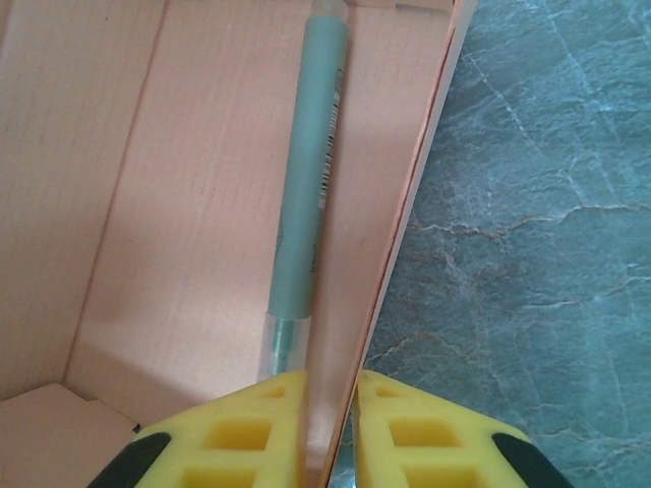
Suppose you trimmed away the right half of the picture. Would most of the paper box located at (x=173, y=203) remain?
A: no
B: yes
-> B
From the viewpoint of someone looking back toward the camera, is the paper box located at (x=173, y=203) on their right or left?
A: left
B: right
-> B
